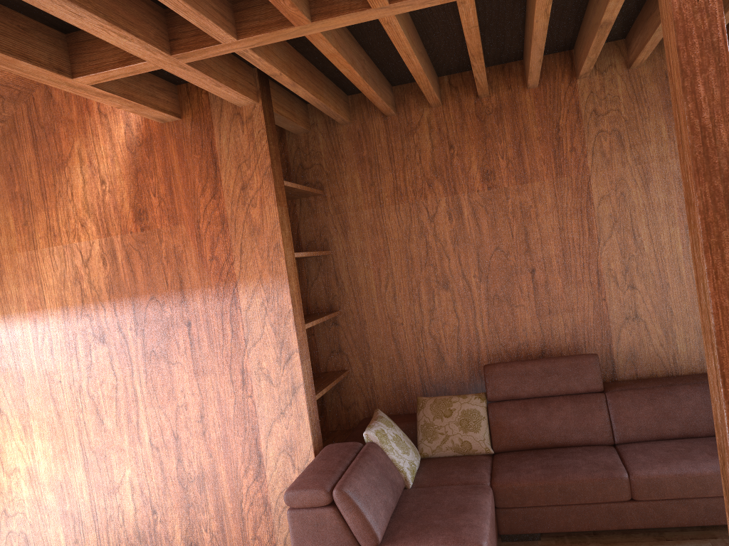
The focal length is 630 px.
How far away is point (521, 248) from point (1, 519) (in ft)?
11.0

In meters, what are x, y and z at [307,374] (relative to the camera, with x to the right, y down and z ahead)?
(-0.34, 0.50, 3.22)

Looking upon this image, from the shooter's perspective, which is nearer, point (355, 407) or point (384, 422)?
point (384, 422)

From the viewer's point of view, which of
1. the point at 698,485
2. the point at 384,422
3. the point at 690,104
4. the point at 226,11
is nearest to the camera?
the point at 690,104

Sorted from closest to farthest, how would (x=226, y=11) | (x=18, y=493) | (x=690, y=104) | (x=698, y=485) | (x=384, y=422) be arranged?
(x=690, y=104) < (x=226, y=11) < (x=698, y=485) < (x=384, y=422) < (x=18, y=493)

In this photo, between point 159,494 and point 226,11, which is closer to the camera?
point 226,11

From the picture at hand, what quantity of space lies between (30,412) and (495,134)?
10.1ft

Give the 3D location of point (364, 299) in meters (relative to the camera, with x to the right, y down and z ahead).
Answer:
(-0.07, 0.14, 3.93)

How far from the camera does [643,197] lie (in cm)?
355

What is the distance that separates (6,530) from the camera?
11.8ft

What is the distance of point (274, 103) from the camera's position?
132 inches

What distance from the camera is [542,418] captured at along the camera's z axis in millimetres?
3408

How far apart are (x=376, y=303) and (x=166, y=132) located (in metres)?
1.57

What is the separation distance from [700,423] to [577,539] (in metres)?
0.89

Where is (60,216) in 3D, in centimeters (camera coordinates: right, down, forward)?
(-169, -32, 339)

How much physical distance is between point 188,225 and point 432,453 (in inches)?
70.5

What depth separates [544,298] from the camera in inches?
146

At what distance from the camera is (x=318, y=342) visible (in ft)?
13.2

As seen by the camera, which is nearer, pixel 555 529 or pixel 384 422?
pixel 555 529

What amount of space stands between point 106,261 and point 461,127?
2137 mm

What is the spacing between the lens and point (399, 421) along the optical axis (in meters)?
3.74

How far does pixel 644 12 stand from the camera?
3028 millimetres

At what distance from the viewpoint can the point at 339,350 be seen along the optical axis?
398cm
